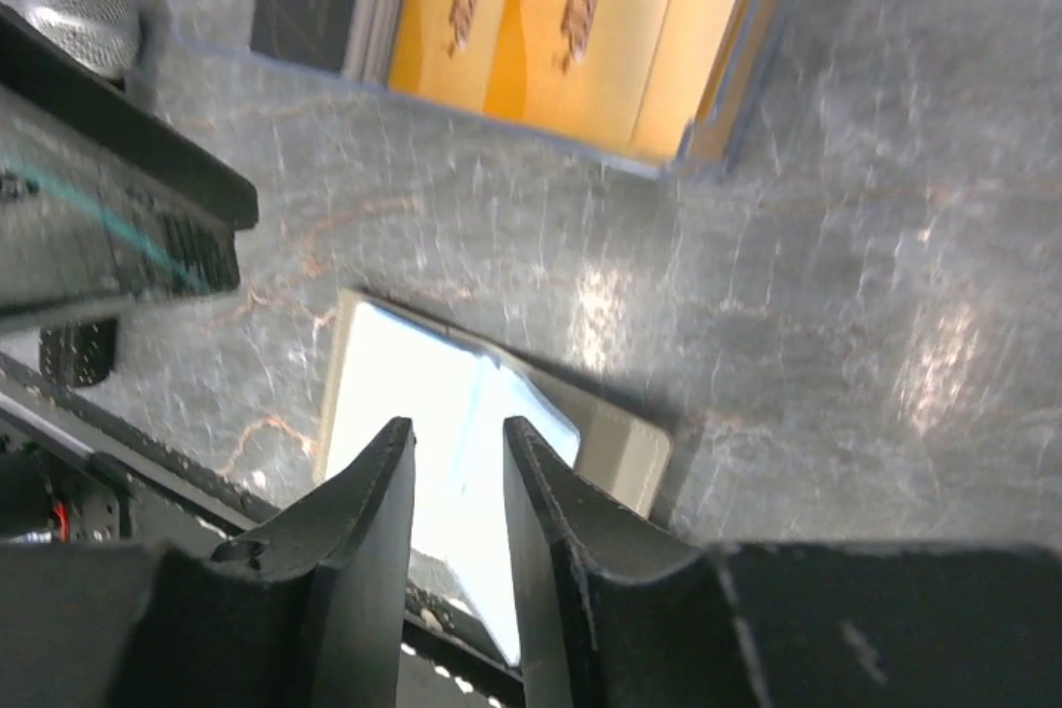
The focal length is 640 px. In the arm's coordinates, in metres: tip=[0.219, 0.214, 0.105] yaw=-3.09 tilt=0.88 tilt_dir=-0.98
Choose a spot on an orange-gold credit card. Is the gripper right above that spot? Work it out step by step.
Orange-gold credit card: at (447, 28)
Going straight down, the gripper lands at: (606, 366)
Error right in the picture ≈ -0.063 m
Error up in the picture ≈ 0.124 m
Picture right, in the arm's axes = (cos(yaw), sin(yaw)) = (cos(-3.09), sin(-3.09)) = (-0.999, -0.052)
Picture up, in the arm's axes = (-sin(yaw), cos(yaw)) = (0.052, -0.999)
Move = error right × picture right + error up × picture up = -0.063 × (-0.999, -0.052) + 0.124 × (0.052, -0.999) = (0.069, -0.121) m
New position = tip + move = (0.219, 0.214) + (0.069, -0.121) = (0.288, 0.093) m
Length of the move = √(0.069² + (-0.121)²) = 0.139 m
Lined up (within 0.02 m)? 0.139 ≥ 0.02, so no
